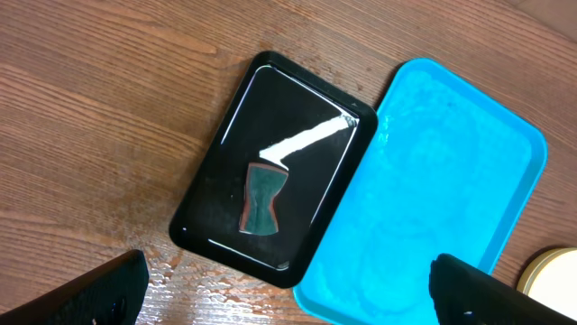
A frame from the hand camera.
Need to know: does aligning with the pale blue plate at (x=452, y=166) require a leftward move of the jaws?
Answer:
no
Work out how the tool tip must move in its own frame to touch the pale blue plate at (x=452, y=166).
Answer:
right 25.7 cm / down 13.6 cm / forward 34.3 cm
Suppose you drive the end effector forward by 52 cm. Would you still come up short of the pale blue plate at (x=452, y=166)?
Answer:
no
